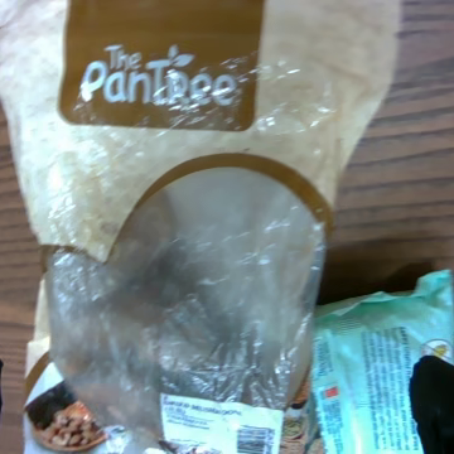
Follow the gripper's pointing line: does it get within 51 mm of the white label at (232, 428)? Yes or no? no
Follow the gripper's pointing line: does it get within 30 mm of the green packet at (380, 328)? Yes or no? no
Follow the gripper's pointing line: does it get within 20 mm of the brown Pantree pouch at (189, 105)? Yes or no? no
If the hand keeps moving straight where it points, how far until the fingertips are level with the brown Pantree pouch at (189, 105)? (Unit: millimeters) 67
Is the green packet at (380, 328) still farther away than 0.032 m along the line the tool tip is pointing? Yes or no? yes
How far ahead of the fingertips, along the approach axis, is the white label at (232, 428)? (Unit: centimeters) 4.4
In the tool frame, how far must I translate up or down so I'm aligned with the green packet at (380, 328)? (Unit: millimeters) 33 down
